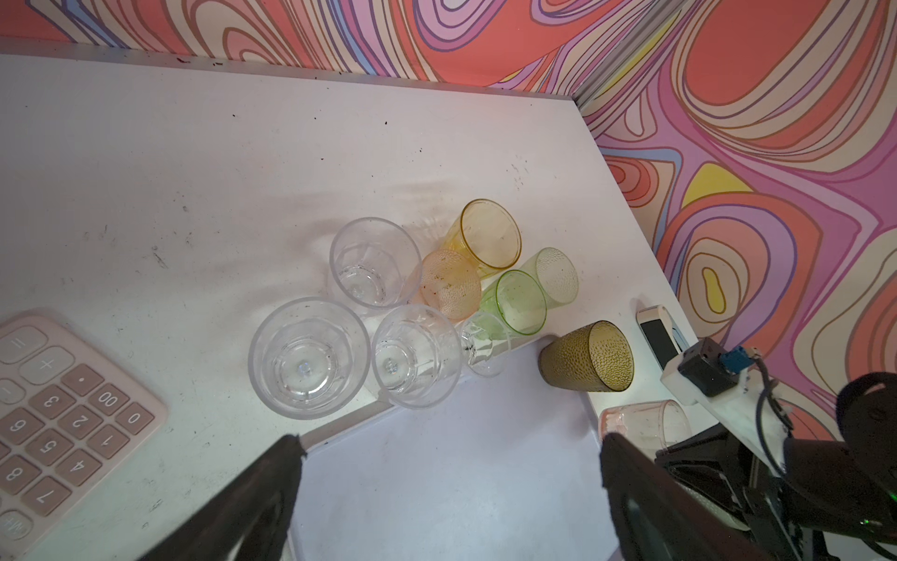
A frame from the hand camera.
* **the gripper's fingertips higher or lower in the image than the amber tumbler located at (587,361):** lower
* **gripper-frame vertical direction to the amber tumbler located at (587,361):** down
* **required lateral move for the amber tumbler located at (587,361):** right
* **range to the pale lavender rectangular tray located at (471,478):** 34.2 centimeters
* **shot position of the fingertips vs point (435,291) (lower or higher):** lower
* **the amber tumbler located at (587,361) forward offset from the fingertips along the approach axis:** 21.3 centimeters
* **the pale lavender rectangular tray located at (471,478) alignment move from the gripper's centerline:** right 2.5 centimeters and down 25.0 centimeters
